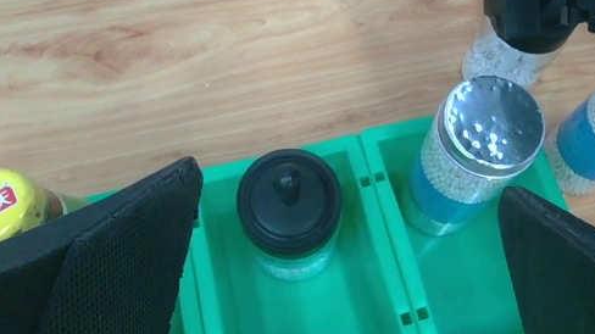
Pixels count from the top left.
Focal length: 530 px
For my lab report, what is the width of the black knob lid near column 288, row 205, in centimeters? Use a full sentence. The black knob lid near column 288, row 205 is roughly 6.0 cm across.
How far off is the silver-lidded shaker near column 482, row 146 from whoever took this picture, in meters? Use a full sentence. The range from the camera to the silver-lidded shaker near column 482, row 146 is 0.279 m.
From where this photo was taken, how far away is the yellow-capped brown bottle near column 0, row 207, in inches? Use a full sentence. The yellow-capped brown bottle near column 0, row 207 has a depth from the camera of 8.3 in.
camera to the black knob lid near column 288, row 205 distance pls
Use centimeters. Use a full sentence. The camera is separated from the black knob lid near column 288, row 205 by 29.6 cm.
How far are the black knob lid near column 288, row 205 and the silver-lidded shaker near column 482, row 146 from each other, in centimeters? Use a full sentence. The 3D distance between the black knob lid near column 288, row 205 and the silver-lidded shaker near column 482, row 146 comes to 11.1 cm.
